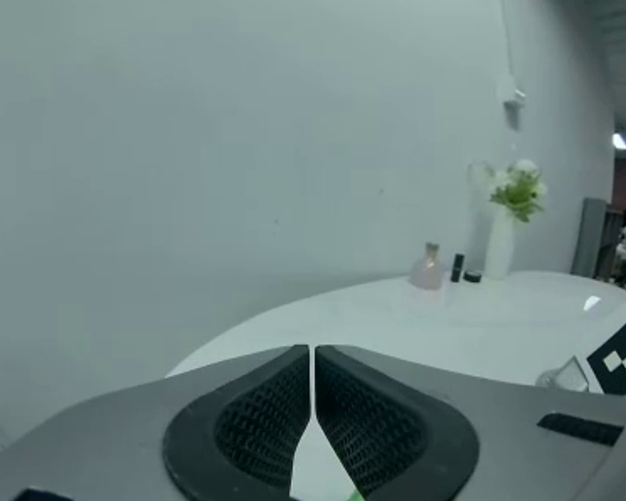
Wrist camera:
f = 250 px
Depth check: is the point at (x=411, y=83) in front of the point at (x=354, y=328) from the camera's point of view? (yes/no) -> no
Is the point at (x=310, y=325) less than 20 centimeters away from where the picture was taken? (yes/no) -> no
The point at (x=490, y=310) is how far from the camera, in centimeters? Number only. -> 47.2
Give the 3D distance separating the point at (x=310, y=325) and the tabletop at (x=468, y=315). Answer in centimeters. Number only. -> 30.9
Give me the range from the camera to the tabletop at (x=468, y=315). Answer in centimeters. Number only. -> 45.4
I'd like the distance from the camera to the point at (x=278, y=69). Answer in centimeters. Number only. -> 41.8
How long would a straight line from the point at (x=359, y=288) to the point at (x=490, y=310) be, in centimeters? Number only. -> 28.6
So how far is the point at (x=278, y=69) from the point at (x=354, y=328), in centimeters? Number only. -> 49.6
